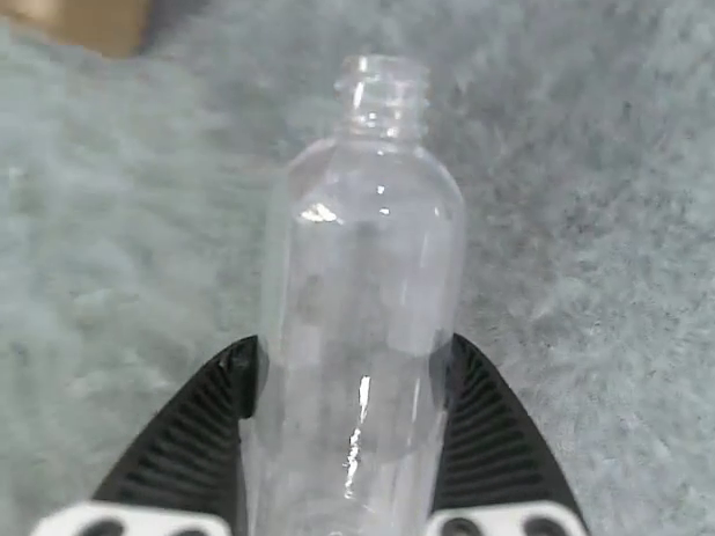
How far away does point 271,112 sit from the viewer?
0.500ft

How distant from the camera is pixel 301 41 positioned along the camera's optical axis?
14.8 centimetres

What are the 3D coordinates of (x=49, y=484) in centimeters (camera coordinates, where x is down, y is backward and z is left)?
(7.2, -17.7, 10.3)

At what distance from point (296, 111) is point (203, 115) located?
0.088 ft

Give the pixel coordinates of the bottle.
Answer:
(362, 291)

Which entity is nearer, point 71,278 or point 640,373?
point 71,278

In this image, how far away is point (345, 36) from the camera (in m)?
0.149

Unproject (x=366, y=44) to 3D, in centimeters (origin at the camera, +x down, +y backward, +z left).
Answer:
(-6.4, -15.0, -0.3)

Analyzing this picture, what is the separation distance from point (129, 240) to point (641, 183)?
0.531 feet

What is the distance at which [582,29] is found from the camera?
6.03 inches

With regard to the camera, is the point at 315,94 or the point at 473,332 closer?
the point at 315,94

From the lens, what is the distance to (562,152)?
16.3 cm

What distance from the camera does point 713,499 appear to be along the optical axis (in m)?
0.205

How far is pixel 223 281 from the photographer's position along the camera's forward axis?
16.4 cm

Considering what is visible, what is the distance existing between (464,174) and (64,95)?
0.387 ft

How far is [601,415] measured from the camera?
0.626ft

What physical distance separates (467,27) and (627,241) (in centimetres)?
8.7
